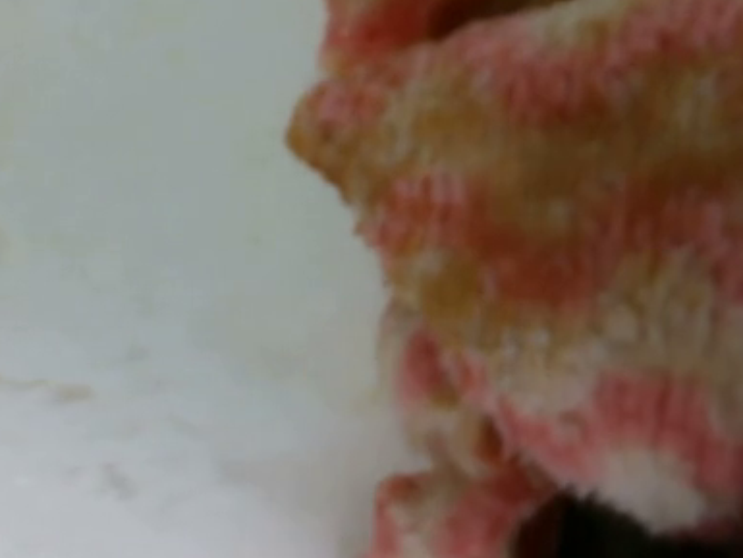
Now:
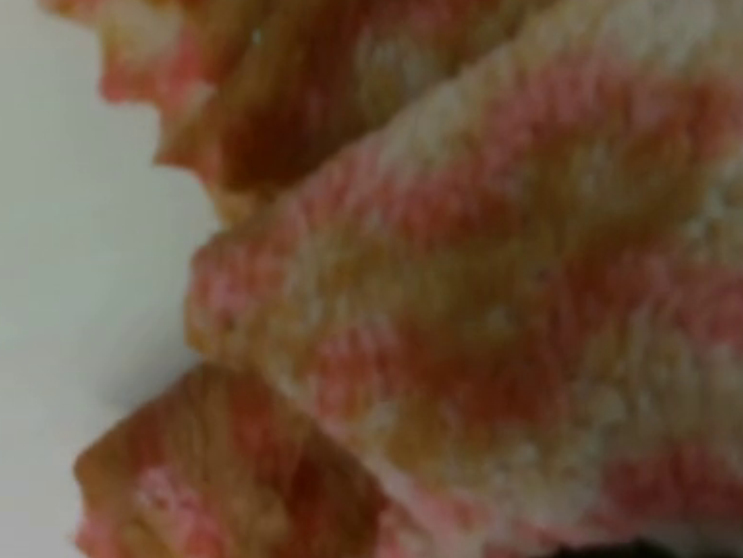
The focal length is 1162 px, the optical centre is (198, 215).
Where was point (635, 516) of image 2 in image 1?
on the gripper
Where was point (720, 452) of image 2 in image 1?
moved
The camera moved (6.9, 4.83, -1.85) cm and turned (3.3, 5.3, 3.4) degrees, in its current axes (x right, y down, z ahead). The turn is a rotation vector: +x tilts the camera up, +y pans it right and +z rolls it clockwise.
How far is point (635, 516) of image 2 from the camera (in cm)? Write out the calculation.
In image 1: it moves with the camera, so can't triangulate
Estimated depth ≈ 9.7 cm
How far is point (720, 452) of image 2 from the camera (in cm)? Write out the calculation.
In image 1: it moved, so can't triangulate
Estimated depth ≈ 9.3 cm
